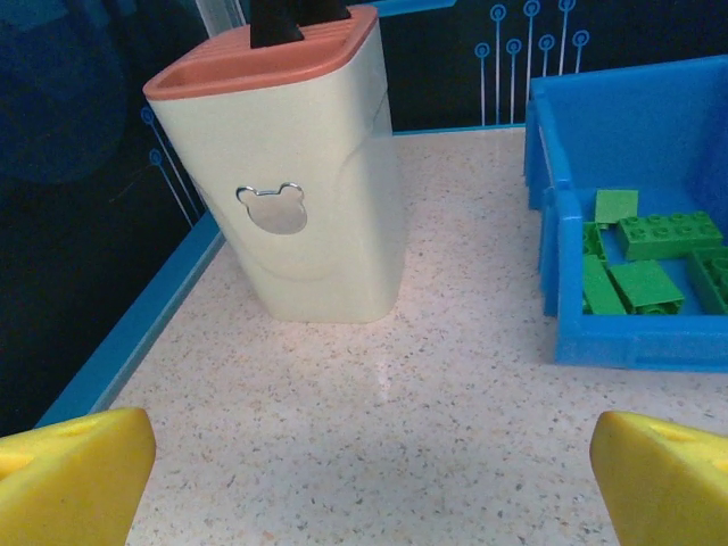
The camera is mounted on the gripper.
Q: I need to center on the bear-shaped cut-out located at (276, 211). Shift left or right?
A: Left
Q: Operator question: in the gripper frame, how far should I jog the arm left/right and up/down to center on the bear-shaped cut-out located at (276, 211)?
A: Left by 6.3 cm and down by 2.4 cm
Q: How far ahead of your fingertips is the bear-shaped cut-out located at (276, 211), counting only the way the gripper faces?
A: 21.0 cm
